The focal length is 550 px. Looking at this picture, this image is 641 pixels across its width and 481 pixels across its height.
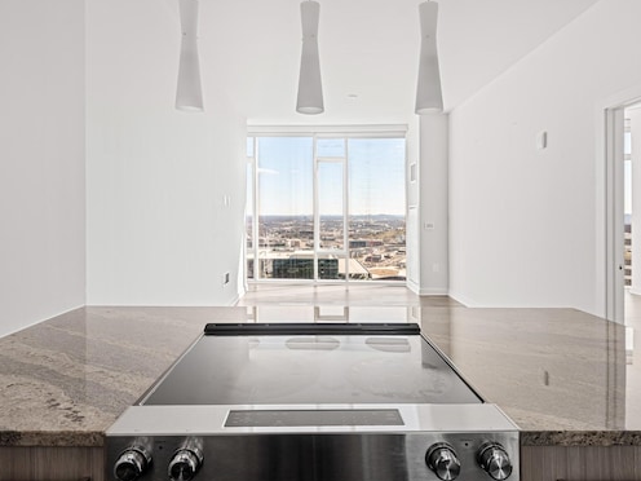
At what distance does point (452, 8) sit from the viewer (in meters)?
3.65

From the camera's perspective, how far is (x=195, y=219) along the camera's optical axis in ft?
15.1

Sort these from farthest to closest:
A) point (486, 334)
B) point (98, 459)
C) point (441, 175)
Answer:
point (441, 175) > point (486, 334) > point (98, 459)

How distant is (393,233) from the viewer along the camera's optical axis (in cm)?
893

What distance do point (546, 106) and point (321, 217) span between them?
489 cm

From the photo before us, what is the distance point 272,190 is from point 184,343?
24.9 ft

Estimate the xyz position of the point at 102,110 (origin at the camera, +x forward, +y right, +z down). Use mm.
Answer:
(2370, -941, -562)

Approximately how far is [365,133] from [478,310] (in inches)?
278

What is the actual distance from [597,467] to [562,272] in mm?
3578

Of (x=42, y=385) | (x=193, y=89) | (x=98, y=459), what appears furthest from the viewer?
(x=193, y=89)

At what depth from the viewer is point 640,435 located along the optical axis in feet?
2.88

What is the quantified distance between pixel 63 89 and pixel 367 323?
1.34 m

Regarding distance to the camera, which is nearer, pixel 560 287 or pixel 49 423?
pixel 49 423

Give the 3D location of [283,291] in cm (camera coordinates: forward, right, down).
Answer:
(811, -54, 75)

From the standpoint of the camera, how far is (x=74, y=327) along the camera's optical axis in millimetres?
1648

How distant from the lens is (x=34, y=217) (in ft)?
5.68

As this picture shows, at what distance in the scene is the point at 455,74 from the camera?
546cm

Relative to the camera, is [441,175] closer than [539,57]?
No

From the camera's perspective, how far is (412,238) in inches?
328

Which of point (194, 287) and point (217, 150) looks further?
point (217, 150)

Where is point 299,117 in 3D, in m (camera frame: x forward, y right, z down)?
(8.02, -0.31, -1.81)

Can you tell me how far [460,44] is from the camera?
14.7 feet

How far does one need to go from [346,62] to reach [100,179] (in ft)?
10.5
